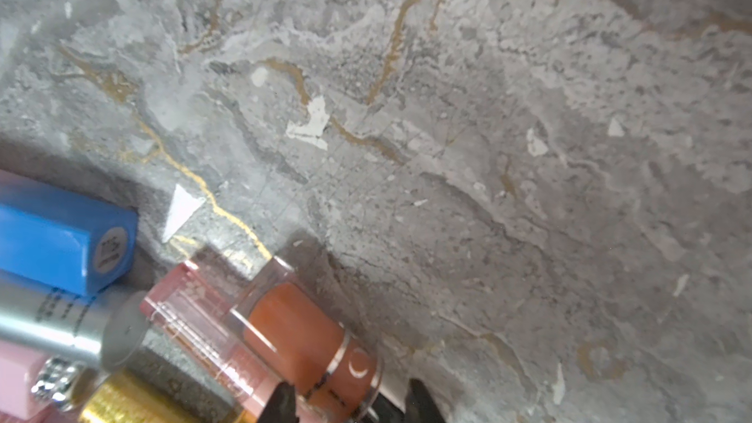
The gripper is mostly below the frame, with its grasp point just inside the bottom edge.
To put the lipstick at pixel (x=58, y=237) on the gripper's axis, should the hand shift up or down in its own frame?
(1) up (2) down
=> (1)
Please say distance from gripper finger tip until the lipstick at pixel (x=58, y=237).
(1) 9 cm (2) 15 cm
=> (1)
